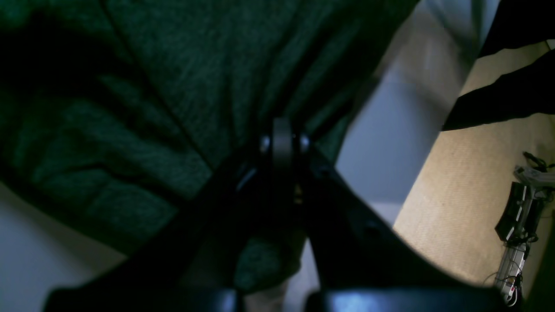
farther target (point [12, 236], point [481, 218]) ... point [481, 218]
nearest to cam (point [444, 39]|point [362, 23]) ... point [362, 23]
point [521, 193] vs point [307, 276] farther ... point [521, 193]
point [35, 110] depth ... 100 mm
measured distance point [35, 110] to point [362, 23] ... 173 mm
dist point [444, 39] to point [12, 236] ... 282 mm
